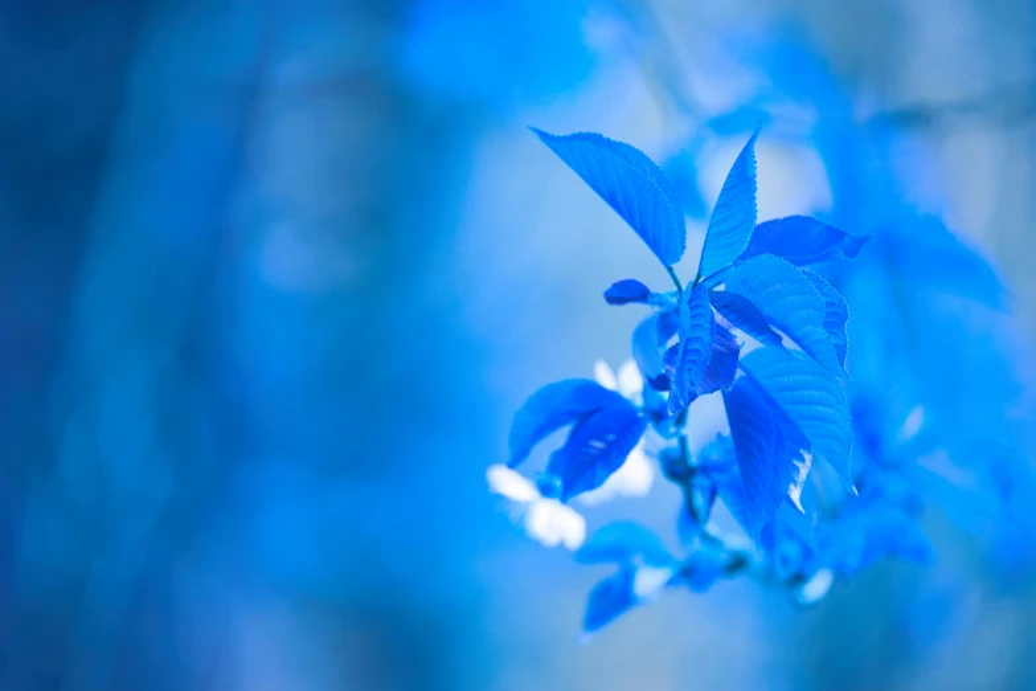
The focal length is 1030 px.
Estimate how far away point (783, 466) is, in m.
0.345
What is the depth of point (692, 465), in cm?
39.5
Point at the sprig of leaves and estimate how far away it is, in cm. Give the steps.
Location: (724, 355)
Opposite edges: (641, 152), (736, 573)
Span in the image = sqrt((736 - 641)^2 + (573 - 152)^2) = 432 px
True span ≈ 14.9 cm
Distance from the camera = focal length * true span / span in the image = 1030 * 14.9 / 432 = 35.5 cm
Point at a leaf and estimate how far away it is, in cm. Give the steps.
Location: (761, 450)
Opposite edges: (757, 351), (758, 538)
Span in the image = sqrt((758 - 757)^2 + (538 - 351)^2) = 187 px
True span ≈ 6.3 cm
Distance from the camera = focal length * true span / span in the image = 1030 * 6.3 / 187 = 34.7 cm
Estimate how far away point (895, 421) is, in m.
0.490
